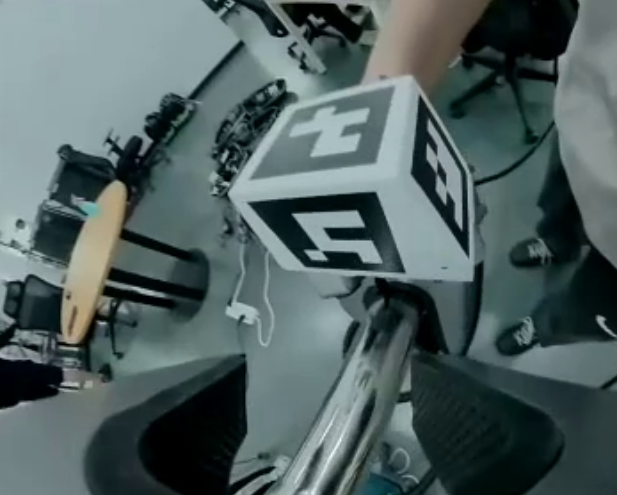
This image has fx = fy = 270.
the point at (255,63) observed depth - 2.68 meters.
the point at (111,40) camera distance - 2.31 meters.
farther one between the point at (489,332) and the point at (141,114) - The point at (141,114).
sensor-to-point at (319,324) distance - 1.28 meters.
